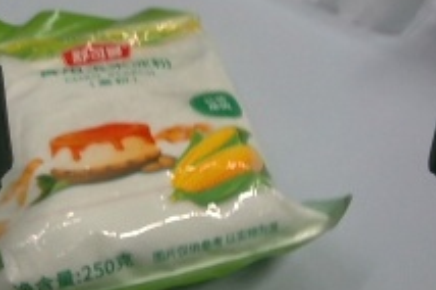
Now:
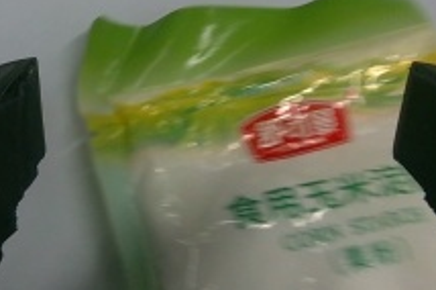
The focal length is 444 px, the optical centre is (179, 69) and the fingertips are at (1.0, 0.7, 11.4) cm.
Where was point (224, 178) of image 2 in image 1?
[46, 69]
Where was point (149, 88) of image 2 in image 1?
[13, 40]
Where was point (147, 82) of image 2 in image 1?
[12, 38]
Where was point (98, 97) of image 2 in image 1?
out of view
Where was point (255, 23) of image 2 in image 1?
[86, 19]
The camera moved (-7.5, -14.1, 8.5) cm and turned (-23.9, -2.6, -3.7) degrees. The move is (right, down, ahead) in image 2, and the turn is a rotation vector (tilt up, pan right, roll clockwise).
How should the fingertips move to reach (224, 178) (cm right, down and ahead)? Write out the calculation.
In image 1: (46, 69)
Lens distortion: small
Without the rotation = (46, 69) rotated by (23.9, 2.6, 3.7) degrees = (63, -135)
Disparity in y = -135 − 178 = -313 px
Pixels from centre = -135 − 69 = -204 px
Depth = (focal length × move down − pixels from centre × move ahead) / disparity = (444 × (-14.1) − (-204) × 8.5) / (-313) = (-6260.4 − (-1734)) / (-313) = -4526.4 / (-313) = 14.5 cm
Right of the camera = (x − centre x) × depth / focal length = (224 − 179) × 14.5 / 444 = 1.5 cm
Down from the camera = (y − centre y) × depth / focal length = (178 − 69) × 14.5 / 444 = 3.6 cm
Offset = (right, down, depth) − fingertips = (1.5, 3.6, 14.5) − (1.0, 0.7, 11.4) = (0.5, 2.9, 3.1) cm
Would closing now pinch that exact spot? no
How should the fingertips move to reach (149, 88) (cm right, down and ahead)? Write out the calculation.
In image 1: (13, 40)
Lens distortion: small
Without the rotation = (13, 40) rotated by (23.9, 2.6, 3.7) degrees = (25, -173)
Disparity in y = -173 − 88 = -261 px
Pixels from centre = -173 − 69 = -242 px
Depth = (focal length × move down − pixels from centre × move ahead) / disparity = (444 × (-14.1) − (-242) × 8.5) / (-261) = (-6260.4 − (-2057)) / (-261) = -4203.4 / (-261) = 16.1 cm
Right of the camera = (x − centre x) × depth / focal length = (149 − 179) × 16.1 / 444 = -1.1 cm
Down from the camera = (y − centre y) × depth / focal length = (88 − 69) × 16.1 / 444 = 0.7 cm
Offset = (right, down, depth) − fingertips = (-1.1, 0.7, 16.1) − (1.0, 0.7, 11.4) = (-2.1, 0.0, 4.7) cm
Would closing now pinch that exact spot? no
